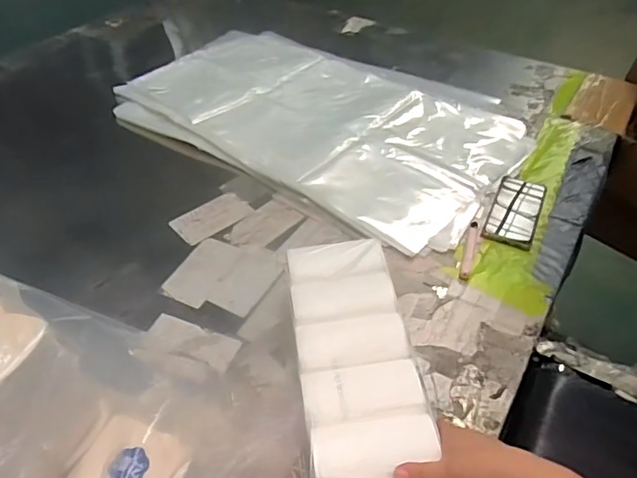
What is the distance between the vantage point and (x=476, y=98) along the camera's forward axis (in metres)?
1.12

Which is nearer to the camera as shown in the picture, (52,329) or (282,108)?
(52,329)

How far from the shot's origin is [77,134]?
1021 millimetres

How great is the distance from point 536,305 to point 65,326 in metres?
0.60

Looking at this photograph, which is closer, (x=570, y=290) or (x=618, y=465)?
(x=618, y=465)

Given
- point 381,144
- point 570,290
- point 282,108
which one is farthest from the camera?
point 570,290

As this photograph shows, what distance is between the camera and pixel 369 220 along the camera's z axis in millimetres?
824

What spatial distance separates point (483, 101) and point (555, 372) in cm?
66.6

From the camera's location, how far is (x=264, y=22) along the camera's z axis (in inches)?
56.31

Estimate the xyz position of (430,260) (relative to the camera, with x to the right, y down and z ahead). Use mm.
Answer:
(170, 33, 768)

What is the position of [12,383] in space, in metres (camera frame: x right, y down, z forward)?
(-0.224, 0.106, 0.370)

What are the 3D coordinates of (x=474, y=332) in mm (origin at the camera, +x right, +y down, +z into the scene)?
(210, 126, 679)

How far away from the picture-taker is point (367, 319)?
0.59 meters

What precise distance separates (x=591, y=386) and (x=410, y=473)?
287mm

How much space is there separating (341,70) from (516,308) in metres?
0.68

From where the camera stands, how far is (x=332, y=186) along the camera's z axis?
2.847 ft

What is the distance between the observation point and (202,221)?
2.755 ft

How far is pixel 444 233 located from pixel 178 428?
0.48m

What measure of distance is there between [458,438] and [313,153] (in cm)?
58.2

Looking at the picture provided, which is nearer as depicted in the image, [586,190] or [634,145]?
[586,190]

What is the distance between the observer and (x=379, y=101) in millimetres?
1068

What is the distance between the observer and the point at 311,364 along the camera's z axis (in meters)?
0.55

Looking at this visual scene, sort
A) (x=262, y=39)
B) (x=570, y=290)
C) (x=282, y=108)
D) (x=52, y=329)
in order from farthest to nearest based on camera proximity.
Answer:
(x=570, y=290) > (x=262, y=39) > (x=282, y=108) > (x=52, y=329)
